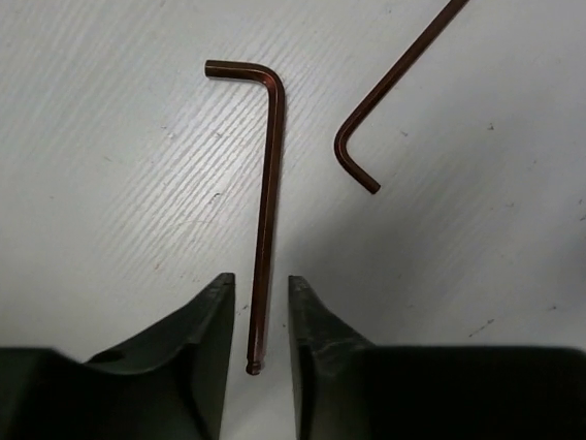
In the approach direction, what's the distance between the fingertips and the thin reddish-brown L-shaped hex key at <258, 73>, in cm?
Still 10.4 cm.
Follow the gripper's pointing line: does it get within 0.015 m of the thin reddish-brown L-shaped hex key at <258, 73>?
No.
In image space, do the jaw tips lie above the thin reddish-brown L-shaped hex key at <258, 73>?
No.
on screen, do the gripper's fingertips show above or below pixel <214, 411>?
In the photo, the gripper's fingertips are above pixel <214, 411>.
